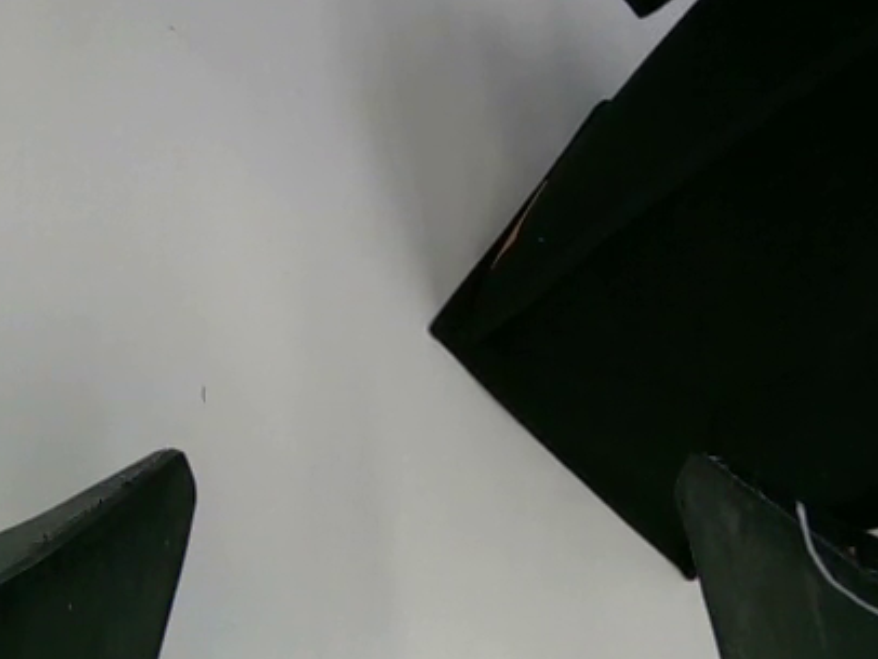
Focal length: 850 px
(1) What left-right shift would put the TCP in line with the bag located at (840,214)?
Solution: Right by 14 cm
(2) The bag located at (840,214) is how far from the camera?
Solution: 30 cm
